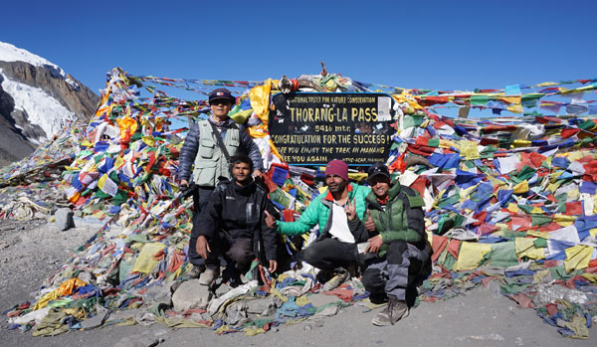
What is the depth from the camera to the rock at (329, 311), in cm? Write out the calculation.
Opposite edges: (315, 315), (339, 308)
True size across the view ≈ 23.9 cm
Apparent size = √((339 - 315)² + (315 - 308)²) = 25 px
Focal length ≈ 430 px
Distance = focal length · true size / apparent size = 430 · 23.9 / 25 = 411.1 cm
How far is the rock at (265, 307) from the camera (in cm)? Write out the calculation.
Opposite edges: (246, 307), (281, 303)
True size across the view ≈ 34.6 cm
Apparent size = √((281 - 246)² + (307 - 303)²) = 35 px
Distance = focal length · true size / apparent size = 430 · 34.6 / 35 = 425.1 cm
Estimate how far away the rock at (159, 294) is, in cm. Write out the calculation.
Opposite edges: (143, 294), (171, 294)
True size across the view ≈ 31.0 cm
Apparent size = 171 - 143 = 28 px
Distance = focal length · true size / apparent size = 430 · 31.0 / 28 = 476.1 cm
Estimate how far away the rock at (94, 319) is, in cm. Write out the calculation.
Opposite edges: (102, 306), (81, 330)
True size across the view ≈ 30.5 cm
Apparent size = √((102 - 81)² + (330 - 306)²) = 32 px
Distance = focal length · true size / apparent size = 430 · 30.5 / 32 = 409.8 cm
